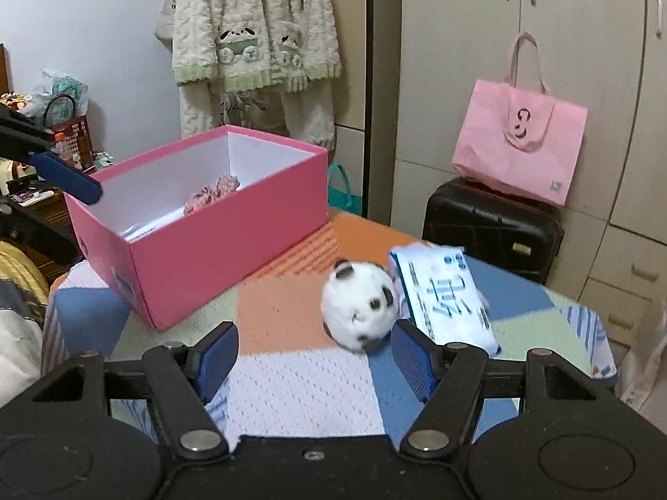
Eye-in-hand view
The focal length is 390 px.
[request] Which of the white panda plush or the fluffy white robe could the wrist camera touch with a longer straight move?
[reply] The fluffy white robe
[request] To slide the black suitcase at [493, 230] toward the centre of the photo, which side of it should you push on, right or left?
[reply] Right
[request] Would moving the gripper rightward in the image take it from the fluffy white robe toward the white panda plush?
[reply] Yes
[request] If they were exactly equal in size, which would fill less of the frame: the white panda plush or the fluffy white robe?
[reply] The fluffy white robe
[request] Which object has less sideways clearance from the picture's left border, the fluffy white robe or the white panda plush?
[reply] The fluffy white robe
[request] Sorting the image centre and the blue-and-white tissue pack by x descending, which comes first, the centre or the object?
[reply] The object
